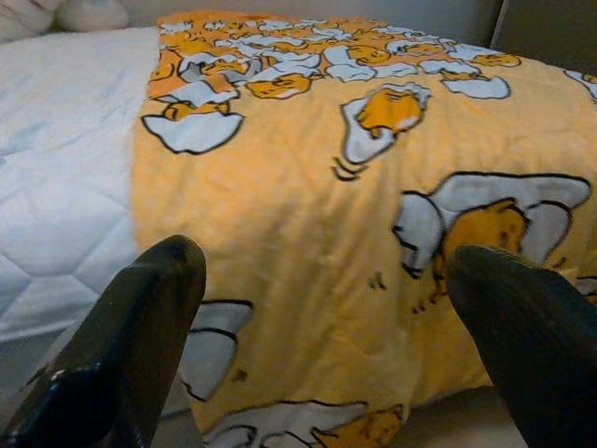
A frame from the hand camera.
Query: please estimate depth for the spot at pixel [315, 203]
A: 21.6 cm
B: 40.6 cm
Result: B
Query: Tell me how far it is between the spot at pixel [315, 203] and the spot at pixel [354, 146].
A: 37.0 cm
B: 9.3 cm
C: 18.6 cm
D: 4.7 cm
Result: B
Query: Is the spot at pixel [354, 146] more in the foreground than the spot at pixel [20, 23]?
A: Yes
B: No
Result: A
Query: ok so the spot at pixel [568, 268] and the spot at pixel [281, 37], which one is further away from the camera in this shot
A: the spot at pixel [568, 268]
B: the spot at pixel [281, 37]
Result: B
